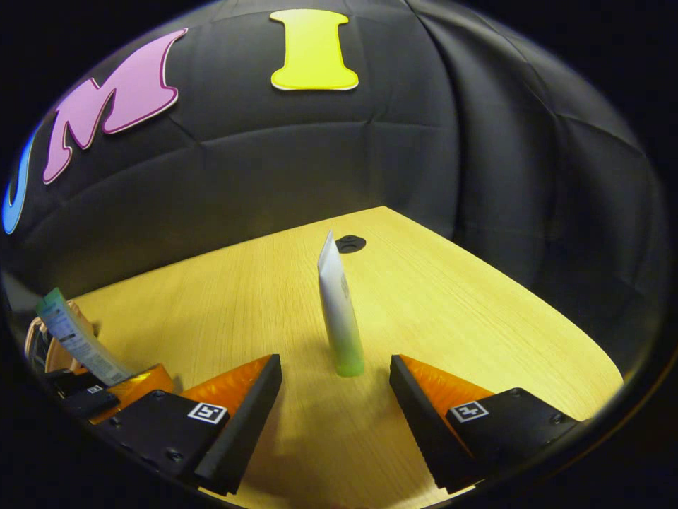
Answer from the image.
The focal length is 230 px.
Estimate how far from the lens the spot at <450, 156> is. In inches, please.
It's roughly 18.3 inches from the lens.
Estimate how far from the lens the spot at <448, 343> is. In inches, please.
It's roughly 6.5 inches from the lens.
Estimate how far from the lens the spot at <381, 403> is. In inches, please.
It's roughly 5.0 inches from the lens.
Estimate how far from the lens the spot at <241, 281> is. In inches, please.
It's roughly 11.9 inches from the lens.
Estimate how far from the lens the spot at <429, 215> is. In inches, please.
It's roughly 21.2 inches from the lens.
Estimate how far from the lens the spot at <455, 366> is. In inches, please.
It's roughly 5.6 inches from the lens.
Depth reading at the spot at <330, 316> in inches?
That's 4.4 inches.
